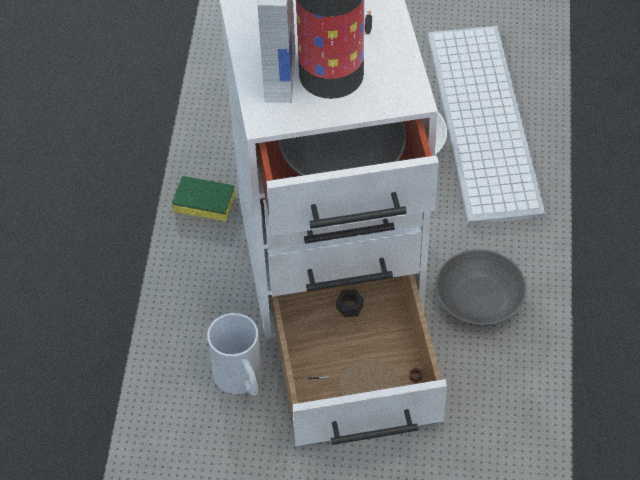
Does the mug fit in 0.13 m of space side to side? Write 1 for yes and 0 for no.
1
distance camera the mug
Around 2.3 m.
How long is it, the sponge near column 203, row 198?
Roughly 0.1 m at its longest.
check: width of the keyboard < 0.093 m? Write 1 for yes and 0 for no.
0
From the camera, how far is the sponge near column 203, row 198?
Depth: 2.5 m.
Depth of the bowl near column 481, row 286 from the viewer?
Close to 2.4 m.
